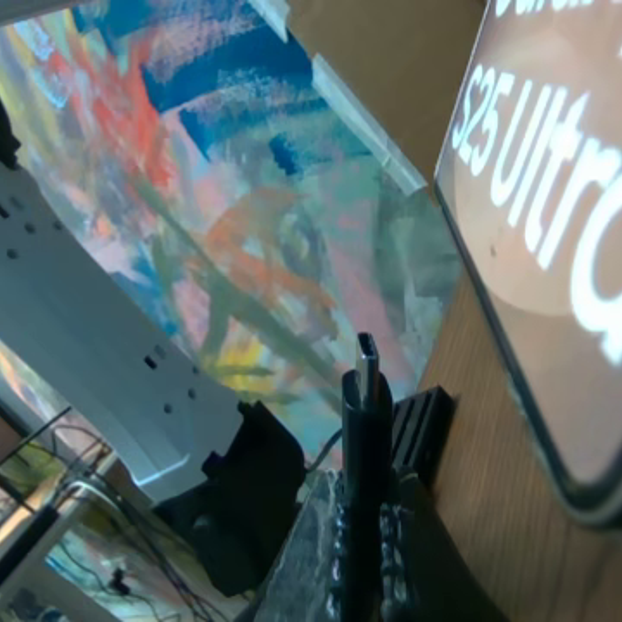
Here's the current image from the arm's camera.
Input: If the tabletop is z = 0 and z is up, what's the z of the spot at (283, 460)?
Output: about 12.5 cm
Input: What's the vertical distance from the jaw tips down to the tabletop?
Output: about 20.9 cm
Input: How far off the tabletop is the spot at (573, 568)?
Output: about 0.0 cm
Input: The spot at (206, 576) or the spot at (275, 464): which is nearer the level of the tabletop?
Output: the spot at (206, 576)
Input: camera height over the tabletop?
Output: about 25.9 cm
